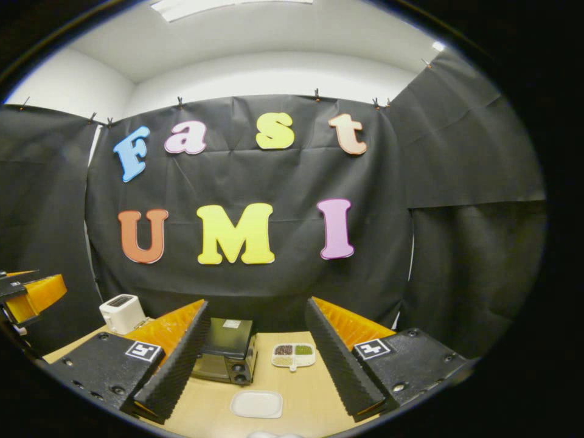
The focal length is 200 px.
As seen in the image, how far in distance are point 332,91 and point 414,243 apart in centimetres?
115.5

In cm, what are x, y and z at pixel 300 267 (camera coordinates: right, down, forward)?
(4.2, 24.7, 85.3)

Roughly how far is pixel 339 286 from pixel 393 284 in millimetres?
325

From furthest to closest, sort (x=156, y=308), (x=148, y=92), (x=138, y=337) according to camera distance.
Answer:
(x=148, y=92) > (x=156, y=308) > (x=138, y=337)

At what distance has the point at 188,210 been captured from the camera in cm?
81.9

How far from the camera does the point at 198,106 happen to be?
0.873 m

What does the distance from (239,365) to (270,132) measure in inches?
43.50

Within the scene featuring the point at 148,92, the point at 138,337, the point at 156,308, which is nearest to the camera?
the point at 138,337

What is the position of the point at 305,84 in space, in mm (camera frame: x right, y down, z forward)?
(150, -1016, 1012)

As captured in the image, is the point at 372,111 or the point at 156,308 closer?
the point at 156,308

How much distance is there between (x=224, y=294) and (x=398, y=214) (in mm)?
978

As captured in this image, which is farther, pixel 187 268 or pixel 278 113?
pixel 278 113

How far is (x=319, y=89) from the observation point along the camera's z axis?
1.016 metres

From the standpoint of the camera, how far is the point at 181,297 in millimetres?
755

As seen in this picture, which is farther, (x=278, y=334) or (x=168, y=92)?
(x=168, y=92)

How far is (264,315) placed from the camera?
0.807 metres

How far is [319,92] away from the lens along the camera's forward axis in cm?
101.1

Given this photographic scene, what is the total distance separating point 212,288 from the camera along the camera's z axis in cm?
78.6

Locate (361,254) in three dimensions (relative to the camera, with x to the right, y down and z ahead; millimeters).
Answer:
(349, 193, 907)

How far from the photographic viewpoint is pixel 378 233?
3.052 ft

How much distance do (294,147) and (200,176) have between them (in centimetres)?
49.4

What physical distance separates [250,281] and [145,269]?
0.544 m

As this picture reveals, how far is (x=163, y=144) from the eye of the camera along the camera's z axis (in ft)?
2.703
